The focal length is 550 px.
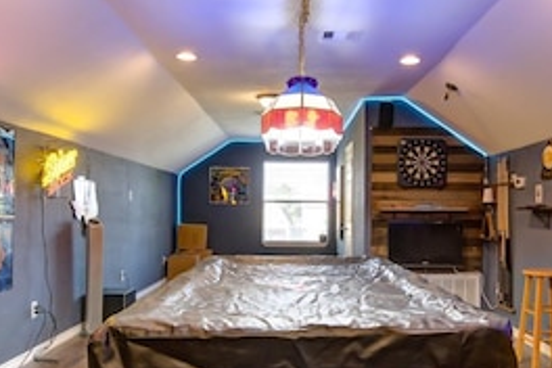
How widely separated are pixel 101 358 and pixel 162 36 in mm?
2880

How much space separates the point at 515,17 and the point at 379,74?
6.27 feet

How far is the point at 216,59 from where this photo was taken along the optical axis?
16.0ft

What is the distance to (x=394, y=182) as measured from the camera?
654 cm

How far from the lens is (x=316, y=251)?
1025cm

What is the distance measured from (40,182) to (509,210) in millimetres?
4515

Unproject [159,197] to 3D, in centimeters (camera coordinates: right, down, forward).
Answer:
(-187, 25, 899)

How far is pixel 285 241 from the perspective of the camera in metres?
10.2

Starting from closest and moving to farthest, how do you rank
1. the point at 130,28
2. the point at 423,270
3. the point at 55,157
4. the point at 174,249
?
the point at 130,28 < the point at 55,157 < the point at 423,270 < the point at 174,249

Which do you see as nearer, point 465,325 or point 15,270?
point 465,325

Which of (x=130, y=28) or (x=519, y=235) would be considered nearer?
(x=130, y=28)

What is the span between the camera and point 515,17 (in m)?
3.55

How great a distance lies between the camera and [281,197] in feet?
33.5

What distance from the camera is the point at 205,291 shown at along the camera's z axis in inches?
118

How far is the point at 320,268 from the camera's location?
4146 mm

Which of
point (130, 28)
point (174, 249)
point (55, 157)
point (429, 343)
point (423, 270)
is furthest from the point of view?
point (174, 249)

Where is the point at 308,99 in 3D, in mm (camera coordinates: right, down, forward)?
(189, -471, 3133)

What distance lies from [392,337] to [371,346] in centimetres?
8

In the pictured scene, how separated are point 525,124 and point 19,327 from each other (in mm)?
4669

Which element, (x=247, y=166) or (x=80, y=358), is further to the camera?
(x=247, y=166)

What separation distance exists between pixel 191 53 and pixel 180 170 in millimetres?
5452

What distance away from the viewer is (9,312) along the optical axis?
14.1 ft

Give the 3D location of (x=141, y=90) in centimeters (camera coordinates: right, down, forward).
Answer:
(-127, -87, 532)
